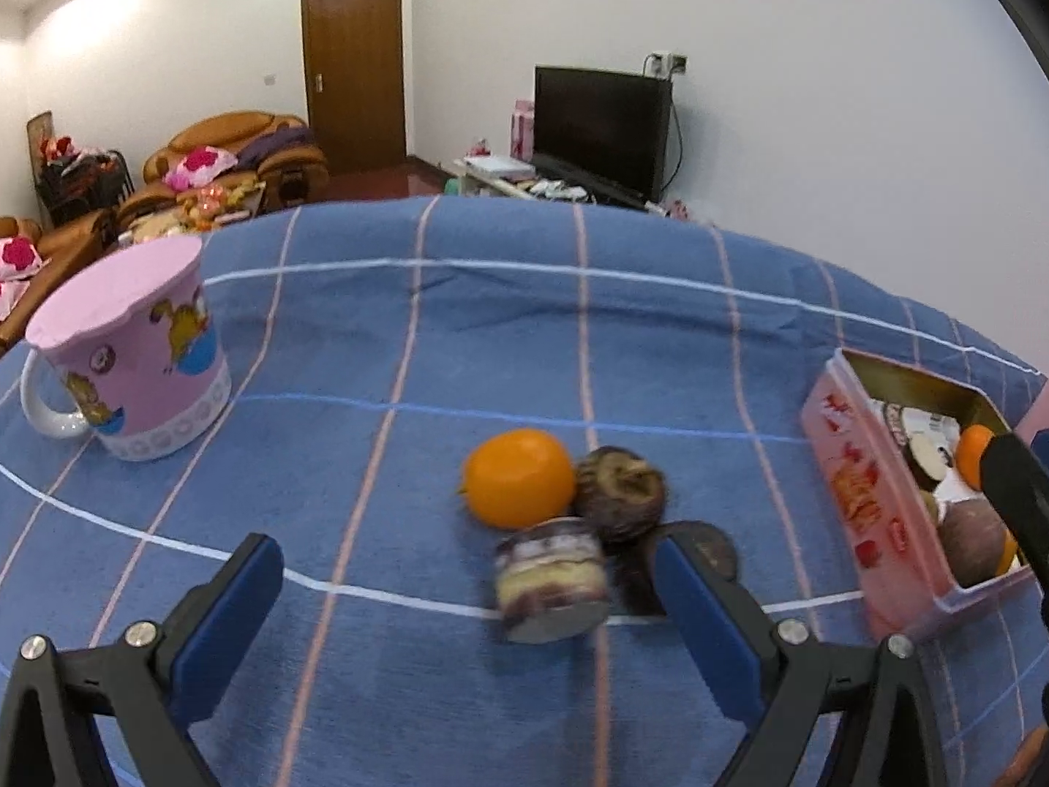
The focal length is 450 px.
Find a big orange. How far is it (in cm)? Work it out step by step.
Position in the image: (517, 479)
Opposite edges: (465, 498), (571, 460)
Span in the image = √((571 − 465)² + (498 − 460)²) = 113 px
True span ≈ 3.9 cm
Distance = focal length × true span ÷ span in the image = 450 × 3.9 ÷ 113 = 15.5 cm
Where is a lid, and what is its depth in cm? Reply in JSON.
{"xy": [132, 278], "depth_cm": 15.3}
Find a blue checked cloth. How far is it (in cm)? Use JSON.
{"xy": [379, 723], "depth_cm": 10.5}
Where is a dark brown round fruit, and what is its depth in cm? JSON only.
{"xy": [619, 486], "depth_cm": 14.9}
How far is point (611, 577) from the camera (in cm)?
14.4
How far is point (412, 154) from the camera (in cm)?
375.2
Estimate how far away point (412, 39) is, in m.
2.948
